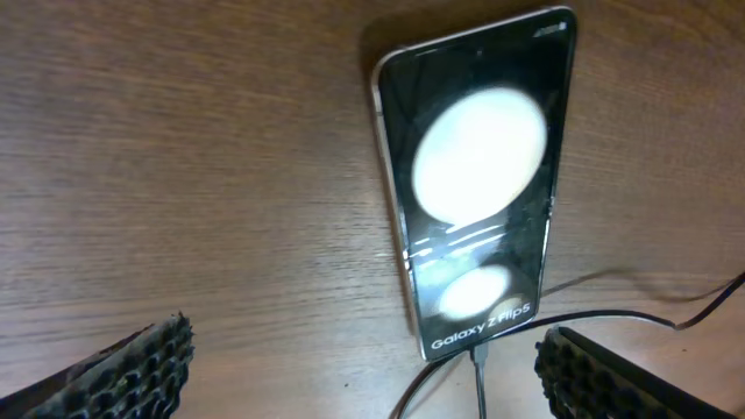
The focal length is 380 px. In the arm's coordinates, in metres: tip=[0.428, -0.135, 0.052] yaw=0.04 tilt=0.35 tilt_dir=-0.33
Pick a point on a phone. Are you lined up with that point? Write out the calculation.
Phone: pixel (472, 86)
Spot straight below the gripper: (318, 214)
Gap right in the image ≈ 0.051 m
Gap up in the image ≈ 0.047 m
Image right, in the arm's axes = (cos(yaw), sin(yaw)) = (cos(0.04), sin(0.04)) = (0.999, 0.040)
Image up, in the arm's axes = (-sin(yaw), cos(yaw)) = (-0.040, 0.999)
Move = gap right · image right + gap up · image up = 0.051 · (0.999, 0.040) + 0.047 · (-0.040, 0.999) = (0.049, 0.049) m
Goal = tip + move = (0.428, -0.135) + (0.049, 0.049) = (0.477, -0.086) m
Length of the move = √(0.049² + 0.049²) = 0.069 m
Lined up (within 0.02 m)? 0.069 ≥ 0.02, so no
